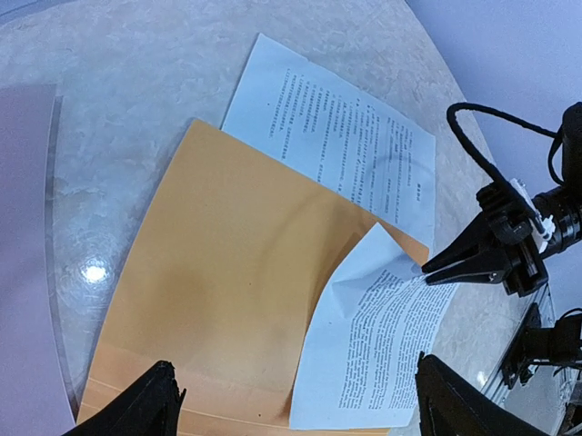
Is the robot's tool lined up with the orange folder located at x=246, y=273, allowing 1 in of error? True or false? false
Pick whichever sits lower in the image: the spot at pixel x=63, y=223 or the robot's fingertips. The robot's fingertips are lower in the image.
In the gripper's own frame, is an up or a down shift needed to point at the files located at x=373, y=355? To aim directly at the files located at x=373, y=355, the end effector must shift, in its own frame, down.
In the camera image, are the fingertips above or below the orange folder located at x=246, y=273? The fingertips appear below the orange folder located at x=246, y=273 in the camera image.
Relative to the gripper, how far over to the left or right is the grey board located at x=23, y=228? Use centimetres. 19.4 cm left to line up with the grey board located at x=23, y=228.
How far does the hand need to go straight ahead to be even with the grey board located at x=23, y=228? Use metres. The grey board located at x=23, y=228 is 0.092 m ahead.
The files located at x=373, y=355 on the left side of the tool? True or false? false
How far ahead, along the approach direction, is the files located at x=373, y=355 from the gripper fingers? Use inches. Approx. 5.9 in.
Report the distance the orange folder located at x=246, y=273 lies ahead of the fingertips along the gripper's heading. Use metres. Roughly 0.156 m.
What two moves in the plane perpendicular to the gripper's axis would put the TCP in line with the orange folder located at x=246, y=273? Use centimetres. To center the orange folder located at x=246, y=273 on the tool axis, the gripper moves 3.8 cm left and 7.1 cm down.
